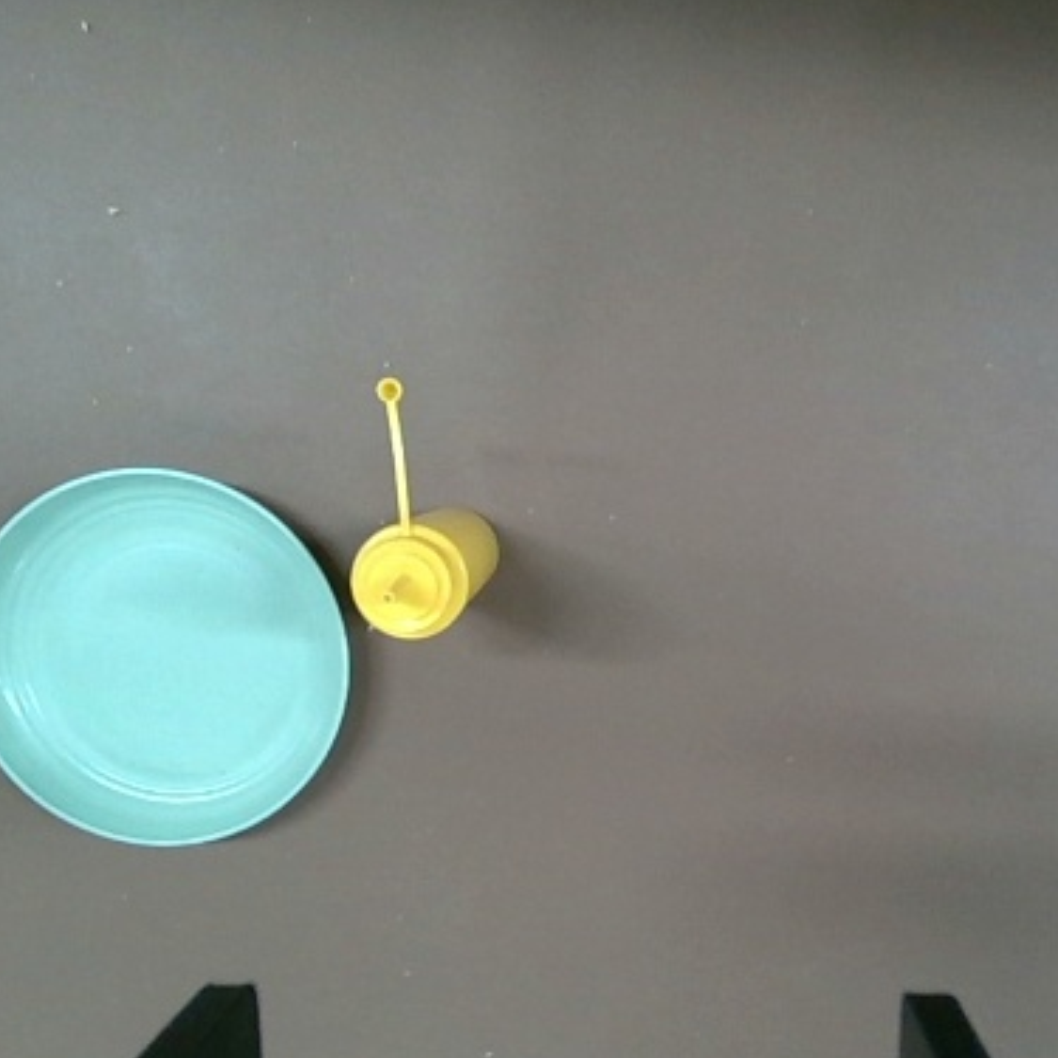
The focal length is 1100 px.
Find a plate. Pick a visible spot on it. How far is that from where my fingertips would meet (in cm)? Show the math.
Where the fingertips would meet: pixel (589, 1017), depth ~ 16.4 cm
Plate: pixel (156, 658), depth ~ 58.0 cm
Ahead = object depth - fingertip depth = 58.0 - 16.4 = 41.6 cm
Right of the fingertips ~ -25.8 cm
Down from the fingertips ~ -3.9 cm
Total distance = sqrt(ahead**2 + right**2 + down**2) = sqrt(41.6**2 + (-25.8)**2 + (-3.9)**2) = 49.1 cm
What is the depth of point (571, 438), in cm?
57.8
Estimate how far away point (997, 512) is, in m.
0.595
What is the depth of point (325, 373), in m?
0.568
